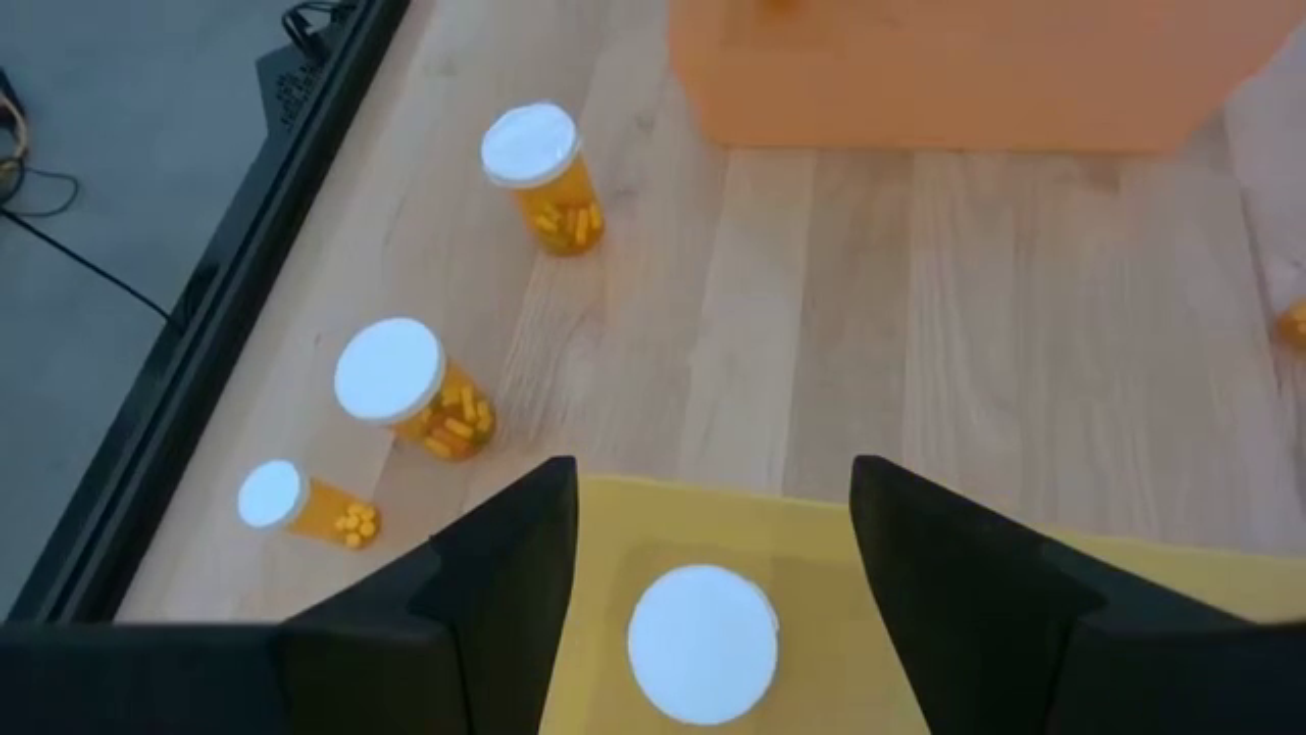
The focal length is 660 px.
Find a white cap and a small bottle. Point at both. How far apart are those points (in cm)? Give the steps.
White cap: at (700, 642), depth ≈ 19.4 cm
Small bottle: at (405, 388), depth ≈ 25.4 cm
Gap across the image ≈ 13.2 cm
Depth gap = 25.4 - 19.4 = 6.0 cm
Distance = sqrt(gap across the image^2 + depth gap^2) = sqrt(13.2^2 + 6.0^2) = 14.5 cm
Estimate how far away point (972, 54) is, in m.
0.28
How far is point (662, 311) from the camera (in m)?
0.32
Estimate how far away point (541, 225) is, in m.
0.33
